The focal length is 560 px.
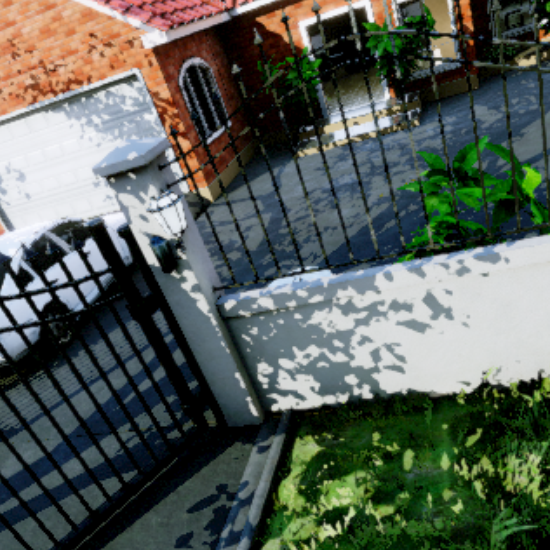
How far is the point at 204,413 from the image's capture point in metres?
5.53

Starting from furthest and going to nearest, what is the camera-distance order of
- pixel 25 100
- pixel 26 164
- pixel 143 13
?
pixel 26 164 > pixel 25 100 > pixel 143 13

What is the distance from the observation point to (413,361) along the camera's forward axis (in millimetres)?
4525

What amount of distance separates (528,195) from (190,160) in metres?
9.02

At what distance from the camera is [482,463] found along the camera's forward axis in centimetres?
384

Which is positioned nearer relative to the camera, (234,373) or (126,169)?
(126,169)

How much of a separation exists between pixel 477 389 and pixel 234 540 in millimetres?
2328

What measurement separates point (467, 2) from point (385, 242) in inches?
330

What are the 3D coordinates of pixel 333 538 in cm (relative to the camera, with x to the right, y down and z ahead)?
(42, 187, 369)

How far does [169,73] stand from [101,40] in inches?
53.1

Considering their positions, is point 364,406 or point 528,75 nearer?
point 364,406

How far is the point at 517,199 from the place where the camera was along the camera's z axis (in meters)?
3.79

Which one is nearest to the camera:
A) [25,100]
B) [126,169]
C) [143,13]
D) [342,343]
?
[126,169]

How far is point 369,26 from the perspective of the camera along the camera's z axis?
41.9 feet

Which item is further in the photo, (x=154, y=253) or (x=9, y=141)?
(x=9, y=141)

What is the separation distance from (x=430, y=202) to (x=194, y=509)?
360 cm

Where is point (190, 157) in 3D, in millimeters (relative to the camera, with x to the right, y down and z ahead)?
(-1742, -2373, 12419)

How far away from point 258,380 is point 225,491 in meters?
1.04

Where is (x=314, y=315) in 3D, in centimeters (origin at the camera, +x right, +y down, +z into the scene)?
(33, 36, 455)

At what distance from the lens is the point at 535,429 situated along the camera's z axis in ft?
13.0

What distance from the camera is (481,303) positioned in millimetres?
4145

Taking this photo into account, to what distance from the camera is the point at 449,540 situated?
3.31m

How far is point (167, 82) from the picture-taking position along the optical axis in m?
11.9
